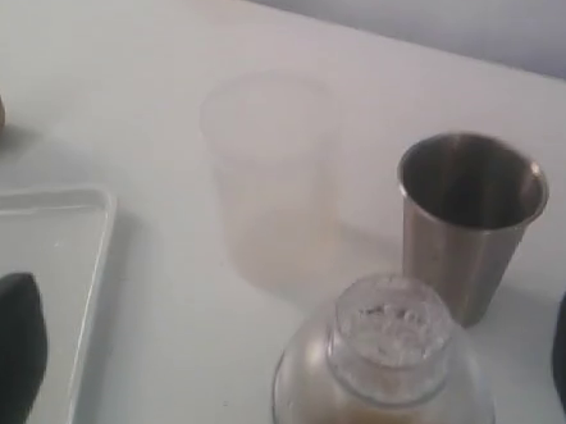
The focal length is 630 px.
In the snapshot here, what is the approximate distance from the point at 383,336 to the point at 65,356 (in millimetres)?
298

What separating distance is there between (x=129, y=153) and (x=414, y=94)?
0.30 meters

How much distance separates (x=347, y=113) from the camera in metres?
0.64

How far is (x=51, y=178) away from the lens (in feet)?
1.93

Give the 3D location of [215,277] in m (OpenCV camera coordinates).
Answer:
(-0.053, 0.051, 0.501)

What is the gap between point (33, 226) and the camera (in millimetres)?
546

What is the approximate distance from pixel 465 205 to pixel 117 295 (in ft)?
0.88

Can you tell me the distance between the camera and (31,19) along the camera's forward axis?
0.80 metres

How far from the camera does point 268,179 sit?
1.328 feet

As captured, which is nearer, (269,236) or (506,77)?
(269,236)

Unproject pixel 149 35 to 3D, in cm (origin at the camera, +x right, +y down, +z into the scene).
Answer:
(-16.5, -21.8, 77.0)

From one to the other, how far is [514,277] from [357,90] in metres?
0.28

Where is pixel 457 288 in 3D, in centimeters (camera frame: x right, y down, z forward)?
(11.3, 5.0, 41.1)

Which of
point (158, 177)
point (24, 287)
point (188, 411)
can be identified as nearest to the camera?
point (24, 287)

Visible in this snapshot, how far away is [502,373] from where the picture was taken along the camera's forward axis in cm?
42.9

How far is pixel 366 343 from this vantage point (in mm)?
229

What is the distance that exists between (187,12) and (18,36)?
0.681 ft

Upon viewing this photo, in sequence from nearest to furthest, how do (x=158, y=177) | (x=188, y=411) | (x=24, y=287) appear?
(x=24, y=287), (x=188, y=411), (x=158, y=177)

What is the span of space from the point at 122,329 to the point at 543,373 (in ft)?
0.97

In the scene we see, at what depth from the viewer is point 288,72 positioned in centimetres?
69.9

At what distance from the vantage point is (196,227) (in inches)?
21.24

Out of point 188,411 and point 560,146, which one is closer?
point 188,411

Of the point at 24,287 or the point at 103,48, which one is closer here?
the point at 24,287
